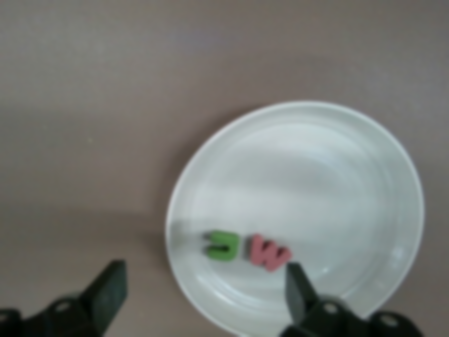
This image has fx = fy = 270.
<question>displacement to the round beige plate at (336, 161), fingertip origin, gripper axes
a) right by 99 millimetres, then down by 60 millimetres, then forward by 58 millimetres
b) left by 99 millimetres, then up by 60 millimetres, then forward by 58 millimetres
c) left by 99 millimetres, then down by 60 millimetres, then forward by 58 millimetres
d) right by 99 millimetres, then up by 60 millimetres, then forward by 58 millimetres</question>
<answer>d)</answer>
